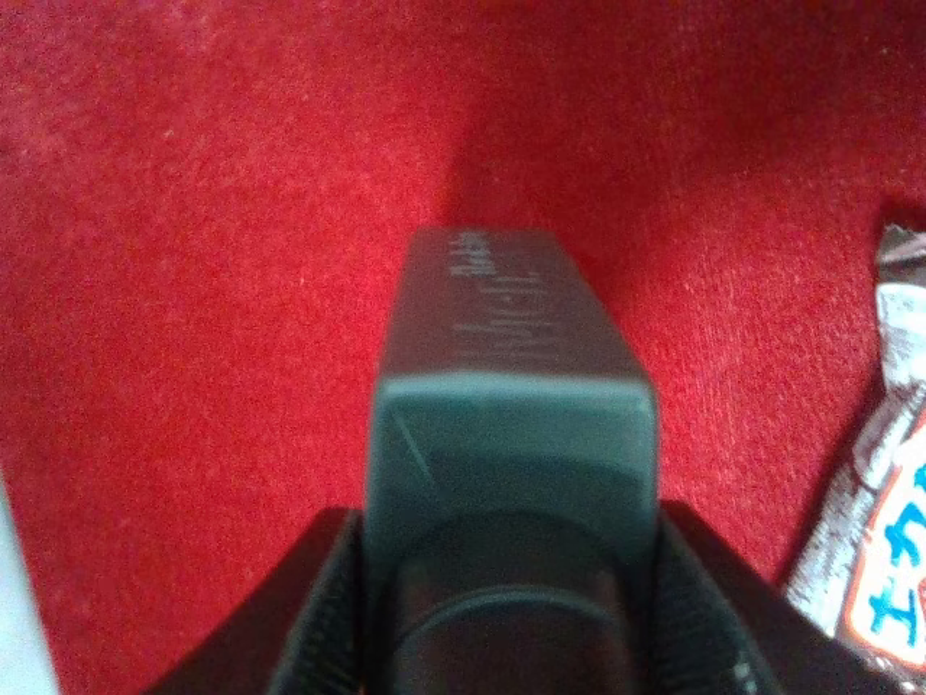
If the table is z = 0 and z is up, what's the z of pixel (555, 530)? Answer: 123 millimeters
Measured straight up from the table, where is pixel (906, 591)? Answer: 23 millimeters
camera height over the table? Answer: 219 millimeters
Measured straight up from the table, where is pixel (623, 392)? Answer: 115 millimeters
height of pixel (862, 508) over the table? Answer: 22 millimeters
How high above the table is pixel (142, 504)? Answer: 0 millimeters
